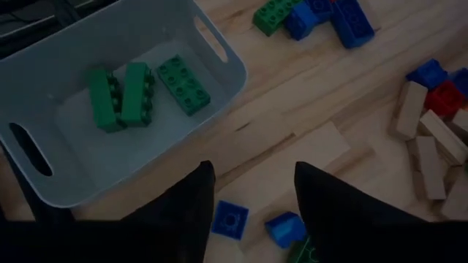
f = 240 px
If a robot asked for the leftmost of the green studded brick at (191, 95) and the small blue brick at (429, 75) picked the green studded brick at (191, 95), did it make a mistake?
no

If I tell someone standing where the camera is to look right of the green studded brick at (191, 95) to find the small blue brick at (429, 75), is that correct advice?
yes

